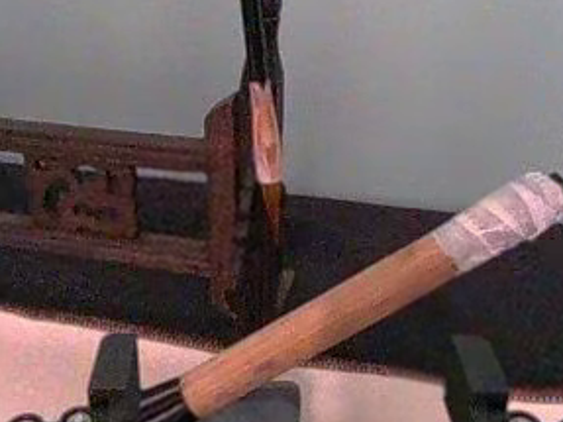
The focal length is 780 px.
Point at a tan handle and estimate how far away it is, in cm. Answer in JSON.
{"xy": [530, 203], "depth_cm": 19.5}
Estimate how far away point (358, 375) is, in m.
0.323
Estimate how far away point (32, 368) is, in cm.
33.3
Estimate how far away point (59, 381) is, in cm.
32.6
